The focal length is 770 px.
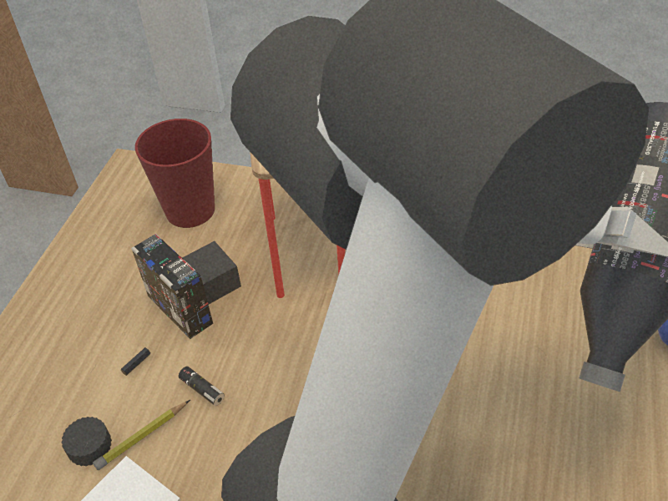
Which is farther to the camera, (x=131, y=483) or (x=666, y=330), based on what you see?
(x=666, y=330)

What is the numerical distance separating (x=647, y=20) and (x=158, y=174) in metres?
2.159

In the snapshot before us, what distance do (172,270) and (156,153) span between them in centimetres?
19.2

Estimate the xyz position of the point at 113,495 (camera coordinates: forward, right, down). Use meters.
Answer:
(0.670, -0.192, 0.213)

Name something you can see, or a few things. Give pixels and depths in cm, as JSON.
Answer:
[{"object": "pencil", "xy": [138, 437], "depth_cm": 70.4}, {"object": "block", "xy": [215, 270], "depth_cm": 80.5}, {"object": "cup", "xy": [184, 179], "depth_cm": 83.6}]

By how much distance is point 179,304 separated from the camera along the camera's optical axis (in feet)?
2.449

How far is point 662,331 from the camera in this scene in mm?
738

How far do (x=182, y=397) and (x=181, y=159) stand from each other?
0.300m

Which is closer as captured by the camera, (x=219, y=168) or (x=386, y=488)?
(x=386, y=488)

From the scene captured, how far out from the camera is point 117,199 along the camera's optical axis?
0.940m

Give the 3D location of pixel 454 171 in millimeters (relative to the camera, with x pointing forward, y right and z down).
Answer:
(310, 49, -32)

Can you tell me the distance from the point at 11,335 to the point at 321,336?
48.1 centimetres

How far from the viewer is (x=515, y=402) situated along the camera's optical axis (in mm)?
719

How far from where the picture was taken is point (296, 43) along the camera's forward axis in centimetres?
46.5

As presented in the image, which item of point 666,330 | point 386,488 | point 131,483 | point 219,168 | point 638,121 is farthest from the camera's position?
point 219,168

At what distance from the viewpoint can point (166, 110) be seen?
2280 mm

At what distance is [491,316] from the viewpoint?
0.789m

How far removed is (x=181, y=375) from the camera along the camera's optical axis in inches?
29.26
